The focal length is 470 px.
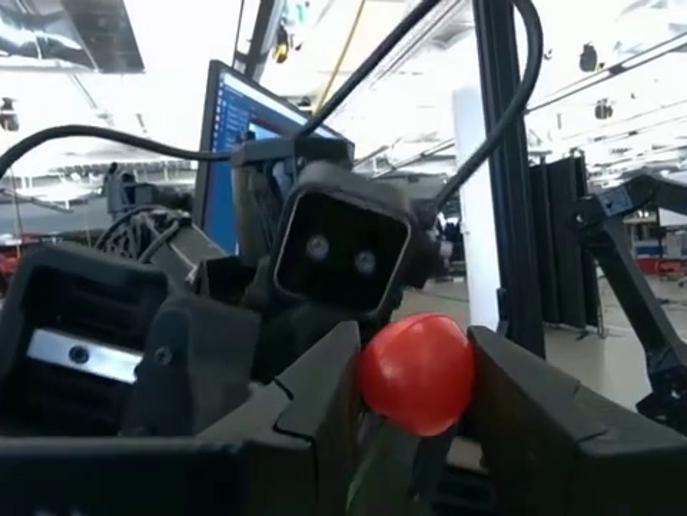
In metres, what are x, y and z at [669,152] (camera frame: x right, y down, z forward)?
(3.410, -1.102, 4.628)

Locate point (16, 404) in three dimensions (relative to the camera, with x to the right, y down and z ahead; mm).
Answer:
(-101, 45, 147)

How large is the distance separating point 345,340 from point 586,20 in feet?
16.605

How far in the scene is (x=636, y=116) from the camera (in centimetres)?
461.8

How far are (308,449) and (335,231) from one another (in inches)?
4.50

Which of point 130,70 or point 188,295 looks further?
point 130,70

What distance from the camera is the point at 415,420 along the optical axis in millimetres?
90

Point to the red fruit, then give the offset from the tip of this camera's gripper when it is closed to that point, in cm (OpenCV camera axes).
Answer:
[412, 374], offset (-0.3, 0.2, -2.0)

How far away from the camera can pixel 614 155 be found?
4.751 metres

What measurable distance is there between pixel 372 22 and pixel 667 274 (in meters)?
3.868

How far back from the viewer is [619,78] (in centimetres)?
454.4

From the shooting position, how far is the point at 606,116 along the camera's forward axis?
15.409 feet

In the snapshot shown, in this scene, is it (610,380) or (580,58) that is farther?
(580,58)

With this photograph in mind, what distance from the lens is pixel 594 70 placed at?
4508 mm

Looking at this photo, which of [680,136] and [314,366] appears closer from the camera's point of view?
[314,366]

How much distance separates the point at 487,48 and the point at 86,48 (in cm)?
404.5

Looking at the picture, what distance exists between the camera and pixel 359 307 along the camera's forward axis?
17.4 cm

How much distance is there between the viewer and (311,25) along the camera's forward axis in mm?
3839
